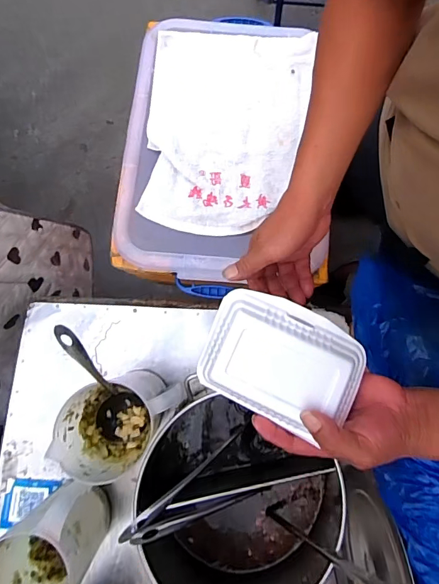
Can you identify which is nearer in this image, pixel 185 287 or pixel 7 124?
pixel 185 287

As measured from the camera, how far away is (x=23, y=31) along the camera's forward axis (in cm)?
163.2

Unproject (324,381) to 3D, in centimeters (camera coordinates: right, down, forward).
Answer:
(10.6, 8.4, 41.4)

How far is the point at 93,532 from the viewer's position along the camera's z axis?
771 millimetres

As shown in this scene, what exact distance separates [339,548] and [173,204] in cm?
57.8

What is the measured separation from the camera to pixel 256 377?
1.372 ft

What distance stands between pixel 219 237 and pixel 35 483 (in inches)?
21.85

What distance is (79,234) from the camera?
120.0cm

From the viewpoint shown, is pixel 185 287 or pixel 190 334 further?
pixel 190 334

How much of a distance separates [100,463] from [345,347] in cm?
44.8

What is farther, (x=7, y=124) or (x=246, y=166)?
(x=7, y=124)

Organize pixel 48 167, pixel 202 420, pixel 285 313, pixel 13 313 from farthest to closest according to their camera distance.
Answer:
pixel 48 167
pixel 13 313
pixel 202 420
pixel 285 313

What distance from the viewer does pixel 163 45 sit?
2.278ft

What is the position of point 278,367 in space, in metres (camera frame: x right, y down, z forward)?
(0.061, 0.069, 0.416)

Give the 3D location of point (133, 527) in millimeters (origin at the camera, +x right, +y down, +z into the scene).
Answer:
(-115, 315, 644)

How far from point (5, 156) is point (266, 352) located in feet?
5.253

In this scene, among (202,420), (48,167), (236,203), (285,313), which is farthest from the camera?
(48,167)

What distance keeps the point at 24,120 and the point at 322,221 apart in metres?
1.606

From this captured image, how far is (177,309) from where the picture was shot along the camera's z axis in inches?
32.99

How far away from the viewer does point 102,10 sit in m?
1.615

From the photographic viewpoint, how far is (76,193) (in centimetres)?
154.9

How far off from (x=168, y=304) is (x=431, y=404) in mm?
536

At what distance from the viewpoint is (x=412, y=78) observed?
296 millimetres
